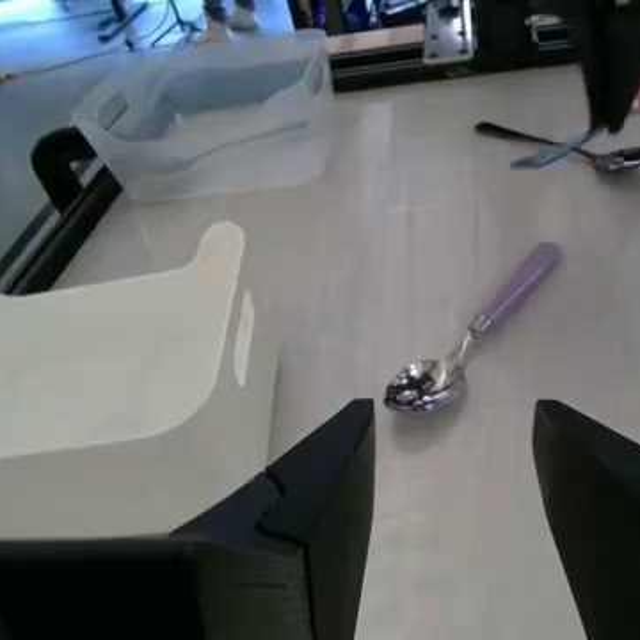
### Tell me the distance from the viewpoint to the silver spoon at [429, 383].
30.4 centimetres

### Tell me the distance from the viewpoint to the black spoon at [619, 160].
42.3 centimetres

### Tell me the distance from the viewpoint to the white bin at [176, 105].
57.9 centimetres

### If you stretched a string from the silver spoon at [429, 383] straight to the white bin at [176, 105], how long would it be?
44.5 centimetres

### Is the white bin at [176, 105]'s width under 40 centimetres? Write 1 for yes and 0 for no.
1

